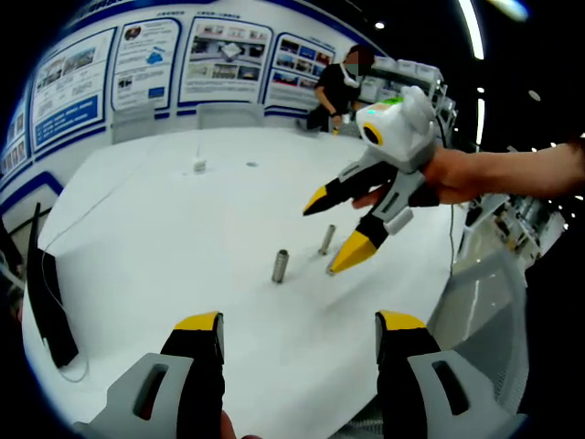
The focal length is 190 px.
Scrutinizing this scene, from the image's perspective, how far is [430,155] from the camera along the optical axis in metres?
0.156

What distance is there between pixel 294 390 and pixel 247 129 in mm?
1151

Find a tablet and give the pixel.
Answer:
(50, 311)

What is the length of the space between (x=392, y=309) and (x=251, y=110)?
47.02 inches

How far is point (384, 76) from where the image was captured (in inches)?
80.95

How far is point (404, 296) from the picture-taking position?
0.280m

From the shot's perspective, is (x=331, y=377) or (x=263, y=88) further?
(x=263, y=88)

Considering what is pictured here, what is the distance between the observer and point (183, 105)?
4.860 feet

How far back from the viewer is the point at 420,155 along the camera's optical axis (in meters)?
0.152

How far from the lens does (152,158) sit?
0.501 metres

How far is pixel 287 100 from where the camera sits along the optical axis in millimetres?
2161

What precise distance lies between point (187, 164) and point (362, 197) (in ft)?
1.668

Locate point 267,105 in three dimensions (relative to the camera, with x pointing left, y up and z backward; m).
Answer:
(0.359, 1.468, -2.070)

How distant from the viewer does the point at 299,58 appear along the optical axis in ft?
5.894

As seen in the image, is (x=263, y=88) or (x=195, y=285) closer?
(x=195, y=285)

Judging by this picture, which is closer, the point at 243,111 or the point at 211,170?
the point at 211,170

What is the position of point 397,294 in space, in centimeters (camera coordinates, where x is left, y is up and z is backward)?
(-17.0, -11.9, -28.0)

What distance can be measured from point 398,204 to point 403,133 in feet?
0.216
